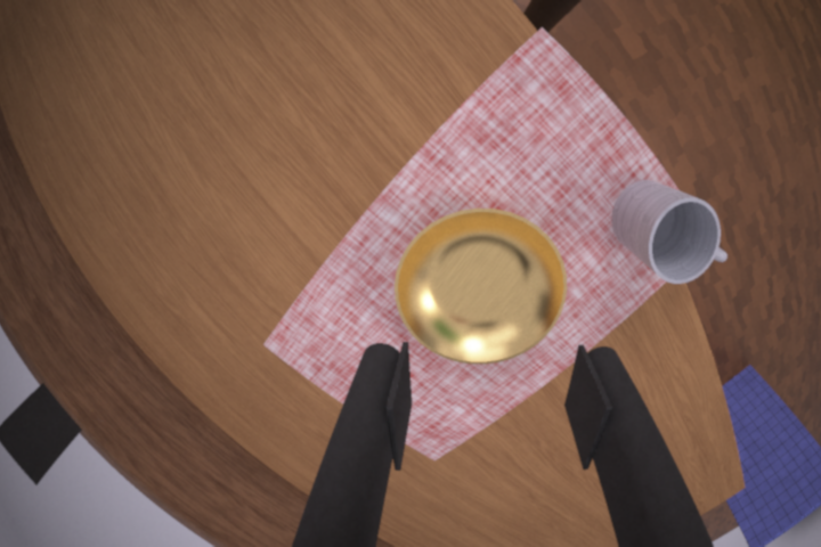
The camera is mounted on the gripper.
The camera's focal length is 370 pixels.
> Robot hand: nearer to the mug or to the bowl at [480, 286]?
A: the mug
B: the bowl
B
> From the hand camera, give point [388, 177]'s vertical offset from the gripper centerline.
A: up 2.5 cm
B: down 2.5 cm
A
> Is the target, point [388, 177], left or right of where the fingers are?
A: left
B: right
A
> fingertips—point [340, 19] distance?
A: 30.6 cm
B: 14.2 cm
A
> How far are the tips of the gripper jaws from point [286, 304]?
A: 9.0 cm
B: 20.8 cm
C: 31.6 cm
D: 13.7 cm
C
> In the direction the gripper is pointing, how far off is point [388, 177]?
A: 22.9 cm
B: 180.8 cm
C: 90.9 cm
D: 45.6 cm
A
